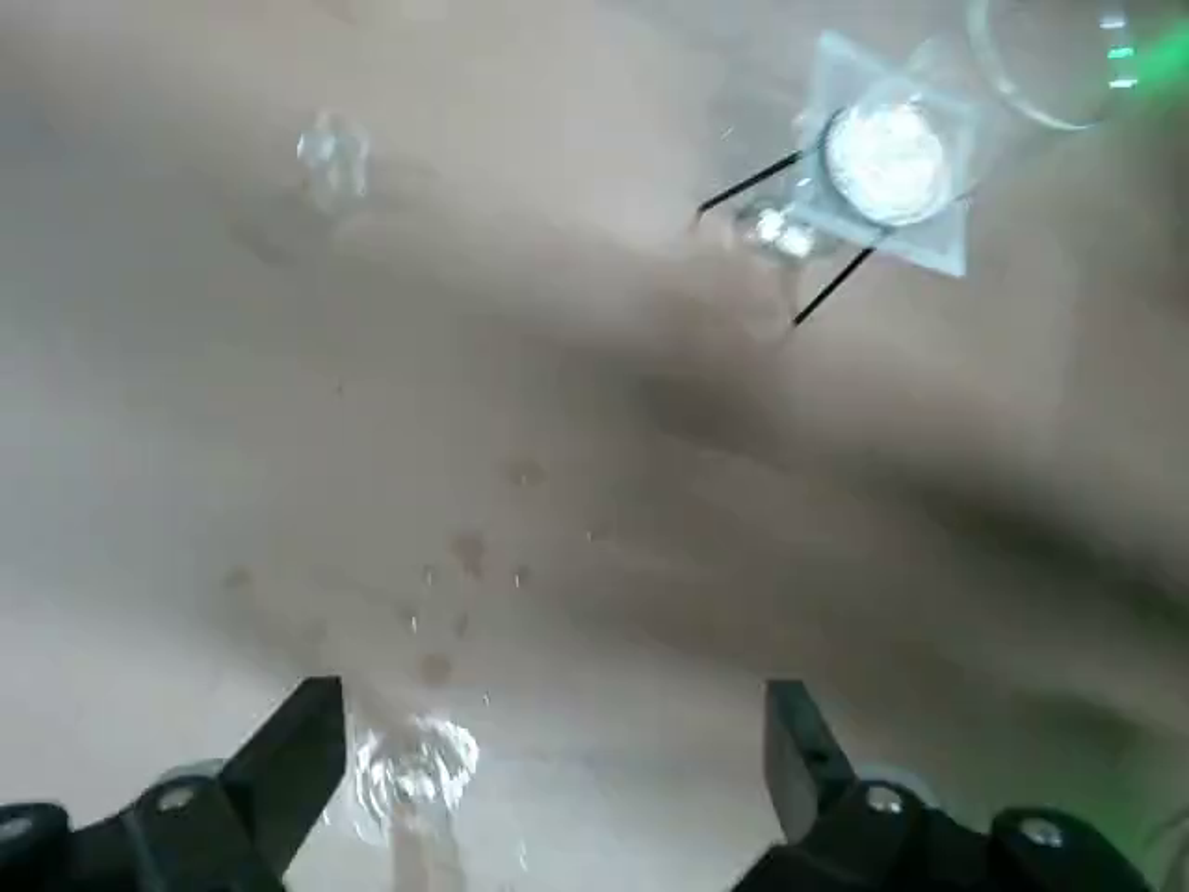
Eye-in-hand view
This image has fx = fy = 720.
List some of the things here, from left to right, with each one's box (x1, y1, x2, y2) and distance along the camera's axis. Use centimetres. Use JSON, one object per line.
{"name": "clear square glass", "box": [786, 32, 981, 277], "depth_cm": 44.3}
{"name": "clear round glass", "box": [966, 0, 1139, 132], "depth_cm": 69.3}

